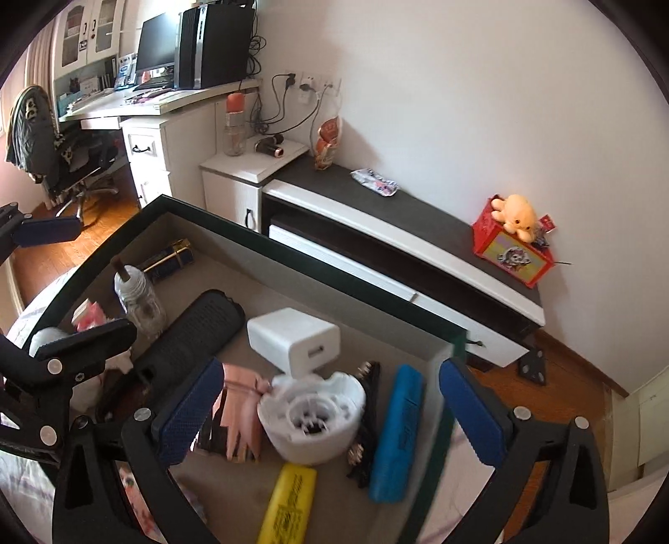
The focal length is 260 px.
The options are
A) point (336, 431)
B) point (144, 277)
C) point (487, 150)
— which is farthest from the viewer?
point (487, 150)

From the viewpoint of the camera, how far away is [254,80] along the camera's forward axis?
0.821m

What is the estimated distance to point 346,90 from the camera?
0.798 metres

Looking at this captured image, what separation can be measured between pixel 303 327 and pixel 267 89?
1.177 metres

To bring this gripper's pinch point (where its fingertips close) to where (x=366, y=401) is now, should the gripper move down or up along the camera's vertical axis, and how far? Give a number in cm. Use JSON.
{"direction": "down", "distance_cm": 4.0}

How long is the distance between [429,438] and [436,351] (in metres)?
0.073

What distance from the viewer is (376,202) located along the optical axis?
90.9 centimetres

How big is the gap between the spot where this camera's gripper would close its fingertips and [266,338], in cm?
4.5

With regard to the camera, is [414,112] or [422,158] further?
[422,158]

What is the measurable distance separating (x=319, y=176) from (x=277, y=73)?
0.539 metres

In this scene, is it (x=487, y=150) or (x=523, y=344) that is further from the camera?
(x=523, y=344)

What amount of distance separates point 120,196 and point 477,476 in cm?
209.9

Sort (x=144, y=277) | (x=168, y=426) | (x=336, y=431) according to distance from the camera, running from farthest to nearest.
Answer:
(x=144, y=277) → (x=336, y=431) → (x=168, y=426)

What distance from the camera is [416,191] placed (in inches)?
39.69

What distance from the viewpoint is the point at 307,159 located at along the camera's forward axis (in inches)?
40.47

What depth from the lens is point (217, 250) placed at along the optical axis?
20.7 cm

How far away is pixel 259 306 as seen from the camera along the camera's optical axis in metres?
0.204

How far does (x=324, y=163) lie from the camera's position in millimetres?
975

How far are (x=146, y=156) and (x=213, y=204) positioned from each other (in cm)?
37.0

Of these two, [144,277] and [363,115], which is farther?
[363,115]

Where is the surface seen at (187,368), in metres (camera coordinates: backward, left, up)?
(-0.151, 0.097, -0.056)

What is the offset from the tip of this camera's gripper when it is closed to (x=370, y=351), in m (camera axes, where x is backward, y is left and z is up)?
(-0.070, -0.031, -0.015)

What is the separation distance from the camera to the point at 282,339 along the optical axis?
14.2 cm

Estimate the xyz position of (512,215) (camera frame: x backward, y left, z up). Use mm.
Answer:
(-710, -637, 247)

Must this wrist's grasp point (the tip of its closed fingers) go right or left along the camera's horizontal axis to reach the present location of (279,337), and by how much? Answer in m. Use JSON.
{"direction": "left", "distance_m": 0.030}

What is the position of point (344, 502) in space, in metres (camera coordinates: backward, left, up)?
(-0.125, -0.010, -0.142)

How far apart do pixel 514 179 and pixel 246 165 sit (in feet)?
3.460
